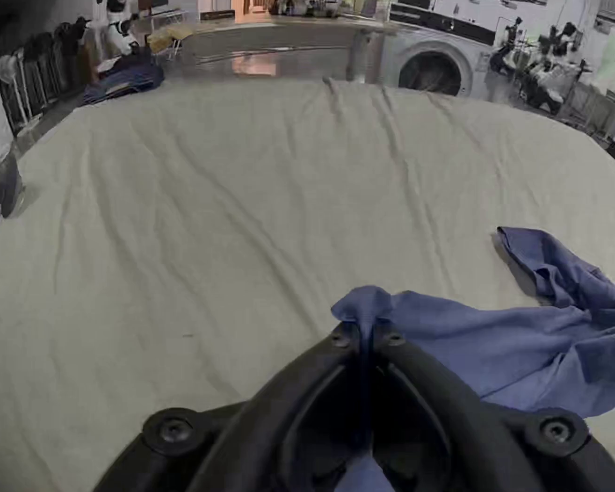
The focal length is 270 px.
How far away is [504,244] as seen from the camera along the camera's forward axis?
0.29m

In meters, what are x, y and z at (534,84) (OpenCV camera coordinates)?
(3.320, -2.352, 2.418)

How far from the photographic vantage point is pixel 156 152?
401mm

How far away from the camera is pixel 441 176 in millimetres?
382

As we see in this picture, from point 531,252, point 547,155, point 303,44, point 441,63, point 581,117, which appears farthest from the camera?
point 581,117

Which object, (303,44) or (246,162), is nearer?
(246,162)

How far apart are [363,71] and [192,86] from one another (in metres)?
0.88

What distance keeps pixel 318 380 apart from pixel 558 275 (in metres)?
0.32

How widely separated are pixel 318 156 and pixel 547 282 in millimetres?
373

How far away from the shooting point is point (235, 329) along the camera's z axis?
237 mm

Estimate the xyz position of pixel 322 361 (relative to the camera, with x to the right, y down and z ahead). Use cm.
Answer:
(0.4, 4.1, 8.9)

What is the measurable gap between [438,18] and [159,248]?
4.537ft

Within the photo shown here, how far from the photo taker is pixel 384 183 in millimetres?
366

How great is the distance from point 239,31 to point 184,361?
84.4 cm

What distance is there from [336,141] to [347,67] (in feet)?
3.18

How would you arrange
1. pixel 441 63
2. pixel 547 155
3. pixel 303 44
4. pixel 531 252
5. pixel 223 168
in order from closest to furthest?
pixel 531 252
pixel 223 168
pixel 547 155
pixel 303 44
pixel 441 63

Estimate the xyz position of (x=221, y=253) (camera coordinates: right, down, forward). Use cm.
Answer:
(-9.4, 1.0, 28.6)

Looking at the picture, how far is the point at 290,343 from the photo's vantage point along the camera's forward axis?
0.23 metres

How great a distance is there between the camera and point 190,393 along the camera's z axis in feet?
0.65

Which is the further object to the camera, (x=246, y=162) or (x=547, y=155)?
(x=547, y=155)

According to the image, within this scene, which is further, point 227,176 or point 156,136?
point 156,136

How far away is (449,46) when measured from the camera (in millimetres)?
899

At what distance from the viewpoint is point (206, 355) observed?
0.722 ft
